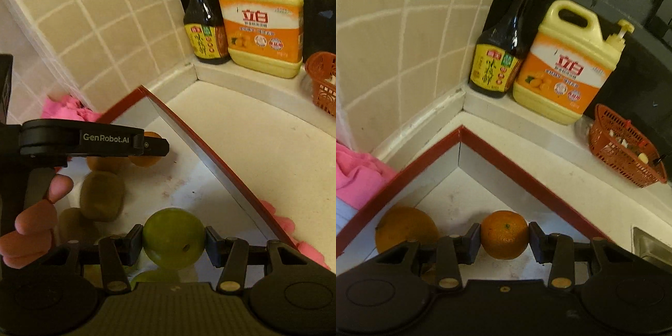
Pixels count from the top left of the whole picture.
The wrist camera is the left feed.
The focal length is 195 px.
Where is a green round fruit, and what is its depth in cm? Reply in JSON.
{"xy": [173, 238], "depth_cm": 11.5}
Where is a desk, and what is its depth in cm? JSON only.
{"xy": [263, 144], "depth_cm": 28.0}
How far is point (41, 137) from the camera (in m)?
0.089
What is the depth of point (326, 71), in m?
0.229
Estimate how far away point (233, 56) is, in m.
0.312
